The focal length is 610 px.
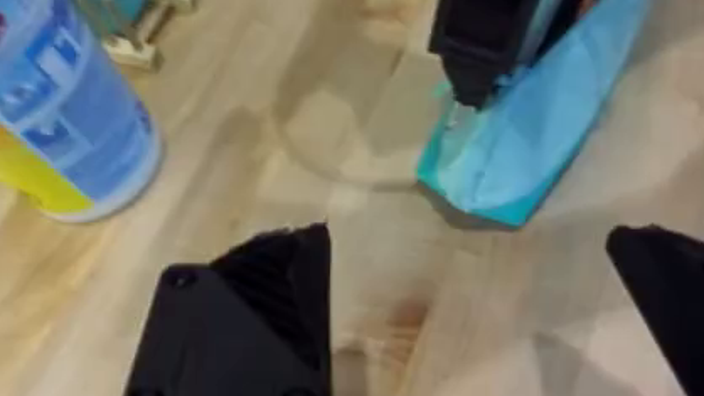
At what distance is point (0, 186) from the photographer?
1.525ft

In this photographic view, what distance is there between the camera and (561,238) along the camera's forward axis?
1.272 ft

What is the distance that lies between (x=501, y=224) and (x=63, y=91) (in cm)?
27.6

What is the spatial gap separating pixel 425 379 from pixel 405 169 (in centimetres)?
14.2

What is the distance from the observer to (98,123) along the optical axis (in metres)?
0.376

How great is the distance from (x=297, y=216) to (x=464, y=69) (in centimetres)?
18.5

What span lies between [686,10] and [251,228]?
351 millimetres

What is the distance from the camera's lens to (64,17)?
33.5cm

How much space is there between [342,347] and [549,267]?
0.136 m

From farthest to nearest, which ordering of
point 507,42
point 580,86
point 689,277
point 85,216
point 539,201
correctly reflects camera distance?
point 85,216 → point 539,201 → point 580,86 → point 507,42 → point 689,277

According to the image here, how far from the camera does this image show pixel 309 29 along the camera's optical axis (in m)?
0.497

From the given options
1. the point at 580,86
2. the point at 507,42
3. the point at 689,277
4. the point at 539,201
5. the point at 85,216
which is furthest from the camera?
the point at 85,216

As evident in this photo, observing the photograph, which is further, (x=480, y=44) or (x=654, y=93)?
(x=654, y=93)

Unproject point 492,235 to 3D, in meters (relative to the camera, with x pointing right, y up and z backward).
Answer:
(0.090, -0.024, -0.394)

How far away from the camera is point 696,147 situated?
0.404 meters

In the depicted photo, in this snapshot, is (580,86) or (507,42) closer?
(507,42)

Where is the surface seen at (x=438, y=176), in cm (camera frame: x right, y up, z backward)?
(5.2, 1.3, -36.8)

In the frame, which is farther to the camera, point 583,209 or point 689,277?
point 583,209

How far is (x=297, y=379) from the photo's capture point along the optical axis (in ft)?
0.375

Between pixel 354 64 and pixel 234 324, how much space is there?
37.0cm

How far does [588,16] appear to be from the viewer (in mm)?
333

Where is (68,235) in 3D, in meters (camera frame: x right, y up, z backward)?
(-0.205, -0.027, -0.436)

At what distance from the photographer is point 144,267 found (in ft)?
1.366
